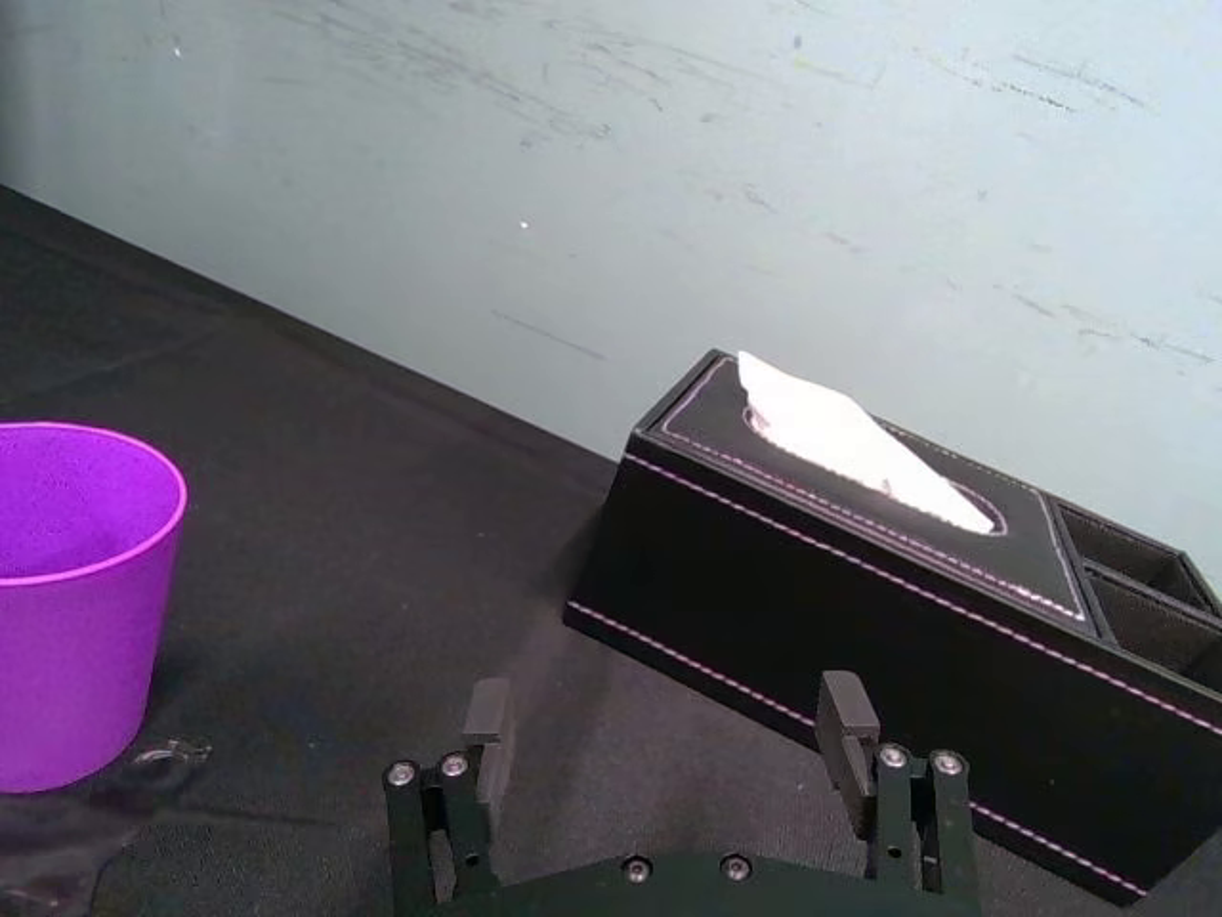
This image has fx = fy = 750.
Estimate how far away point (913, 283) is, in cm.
58.8
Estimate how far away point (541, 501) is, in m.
0.39
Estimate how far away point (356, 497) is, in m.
0.34
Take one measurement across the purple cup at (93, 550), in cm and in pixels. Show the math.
Physical span: about 9.4 cm
Edges: (93, 428), (93, 772)
Span in the image = 772 - 428 = 344 px
